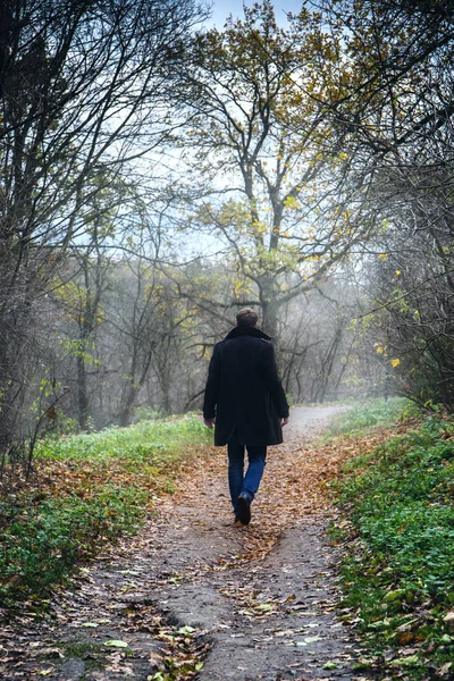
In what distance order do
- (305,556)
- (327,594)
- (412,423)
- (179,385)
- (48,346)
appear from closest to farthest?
(327,594) < (305,556) < (48,346) < (412,423) < (179,385)

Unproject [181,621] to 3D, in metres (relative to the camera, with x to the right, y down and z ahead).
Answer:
(-0.33, 2.00, 4.48)

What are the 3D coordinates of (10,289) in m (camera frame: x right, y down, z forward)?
(-2.45, -0.57, 7.15)

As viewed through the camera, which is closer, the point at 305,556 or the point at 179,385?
the point at 305,556

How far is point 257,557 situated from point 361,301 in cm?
1406

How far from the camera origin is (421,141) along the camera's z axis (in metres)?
6.35

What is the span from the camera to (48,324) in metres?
8.14

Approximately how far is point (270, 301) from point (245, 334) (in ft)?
48.1

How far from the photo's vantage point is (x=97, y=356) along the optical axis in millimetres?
29250

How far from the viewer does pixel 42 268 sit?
8312mm

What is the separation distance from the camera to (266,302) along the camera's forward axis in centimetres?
2242

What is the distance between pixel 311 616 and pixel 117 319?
27417mm

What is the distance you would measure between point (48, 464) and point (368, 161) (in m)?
6.28

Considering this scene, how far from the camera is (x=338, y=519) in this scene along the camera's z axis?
7.36 metres

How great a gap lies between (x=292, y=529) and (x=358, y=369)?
28.2 m

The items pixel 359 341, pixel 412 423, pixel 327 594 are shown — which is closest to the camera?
pixel 327 594

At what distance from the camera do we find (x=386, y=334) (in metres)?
13.4

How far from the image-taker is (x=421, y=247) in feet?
27.0

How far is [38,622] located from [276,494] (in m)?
5.96

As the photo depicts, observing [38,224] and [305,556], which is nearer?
[305,556]

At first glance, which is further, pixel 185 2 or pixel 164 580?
pixel 185 2

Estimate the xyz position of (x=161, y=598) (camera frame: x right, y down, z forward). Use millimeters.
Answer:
(-523, 2069, 5051)

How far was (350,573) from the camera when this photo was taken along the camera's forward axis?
5133 mm
